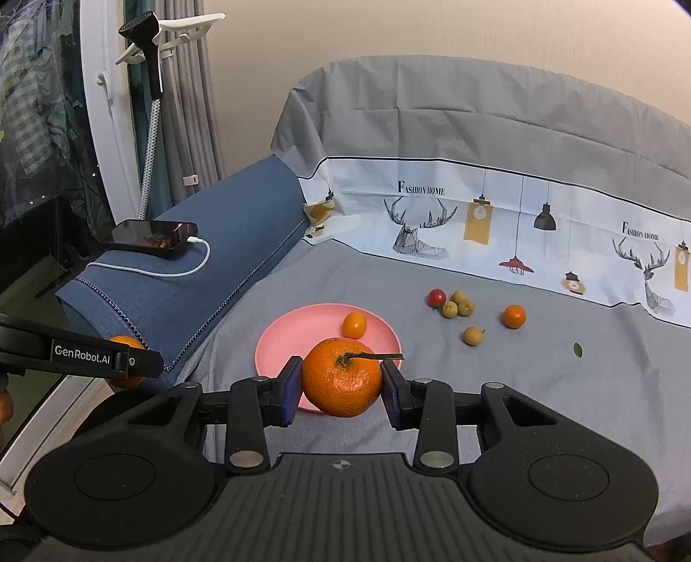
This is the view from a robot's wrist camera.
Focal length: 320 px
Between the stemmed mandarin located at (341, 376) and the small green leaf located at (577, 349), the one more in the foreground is the stemmed mandarin.
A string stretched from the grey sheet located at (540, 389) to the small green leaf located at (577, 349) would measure 12.6 cm.
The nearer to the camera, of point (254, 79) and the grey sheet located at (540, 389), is the grey sheet located at (540, 389).
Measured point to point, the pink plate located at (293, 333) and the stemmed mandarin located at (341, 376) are 36.2 cm apart.
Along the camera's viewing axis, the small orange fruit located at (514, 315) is 46.8 cm out.
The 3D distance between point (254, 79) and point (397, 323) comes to 93.2 cm.
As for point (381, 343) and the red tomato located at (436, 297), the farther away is the red tomato located at (436, 297).
